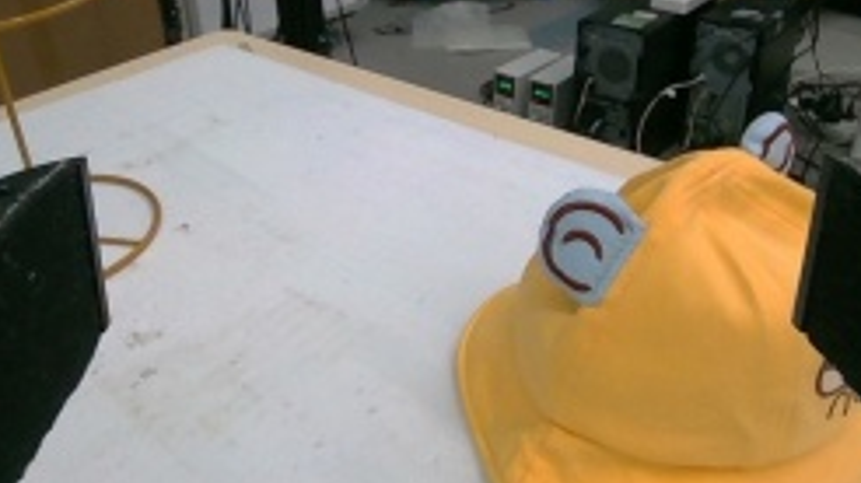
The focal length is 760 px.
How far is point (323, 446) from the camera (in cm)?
36.3
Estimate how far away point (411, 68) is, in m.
2.513
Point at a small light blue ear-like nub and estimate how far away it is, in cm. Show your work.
Position in the image: (593, 225)
Endpoints: (559, 282), (615, 193)
Apparent size = sqrt((615 - 559)**2 + (282 - 193)**2) = 105 px
Actual size ~ 4.2 cm
Depth = focal length * actual size / apparent size = 760 * 4.2 / 105 = 30.4 cm
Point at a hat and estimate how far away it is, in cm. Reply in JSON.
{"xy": [684, 446], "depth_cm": 29.3}
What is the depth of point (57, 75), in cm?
212.0
